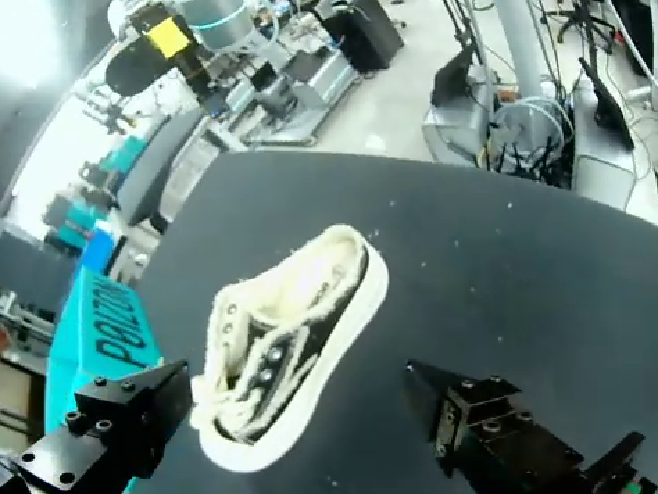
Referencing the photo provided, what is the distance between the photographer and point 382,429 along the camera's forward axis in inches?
7.89

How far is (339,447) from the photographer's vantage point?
208 millimetres

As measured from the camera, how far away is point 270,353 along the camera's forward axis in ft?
0.618

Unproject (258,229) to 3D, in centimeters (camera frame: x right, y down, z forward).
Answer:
(-10.2, -2.6, 42.3)

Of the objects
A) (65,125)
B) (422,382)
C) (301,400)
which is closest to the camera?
(422,382)

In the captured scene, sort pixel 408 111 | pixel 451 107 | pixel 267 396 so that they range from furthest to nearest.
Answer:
pixel 408 111
pixel 451 107
pixel 267 396

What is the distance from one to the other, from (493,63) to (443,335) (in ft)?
5.912

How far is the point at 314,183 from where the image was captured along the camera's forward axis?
1.321 feet

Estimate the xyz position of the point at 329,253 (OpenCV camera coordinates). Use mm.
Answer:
(1, 6, 273)

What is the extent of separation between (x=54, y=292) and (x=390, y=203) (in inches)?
69.99

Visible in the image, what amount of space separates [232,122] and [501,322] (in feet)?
10.420

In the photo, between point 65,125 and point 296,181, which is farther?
point 65,125

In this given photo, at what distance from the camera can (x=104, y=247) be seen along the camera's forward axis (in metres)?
1.141

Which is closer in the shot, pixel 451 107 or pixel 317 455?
pixel 317 455

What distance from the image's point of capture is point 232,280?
0.399 meters

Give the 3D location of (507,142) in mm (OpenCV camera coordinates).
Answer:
(606, -354, 811)

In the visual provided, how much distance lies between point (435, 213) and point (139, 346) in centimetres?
47.2

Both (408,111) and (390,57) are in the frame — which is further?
(390,57)

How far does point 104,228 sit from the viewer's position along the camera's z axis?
3.993ft

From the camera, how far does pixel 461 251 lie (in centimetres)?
24.2

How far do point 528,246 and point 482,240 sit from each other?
0.143 ft

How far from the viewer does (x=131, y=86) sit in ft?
0.797

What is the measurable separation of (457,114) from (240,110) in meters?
2.544
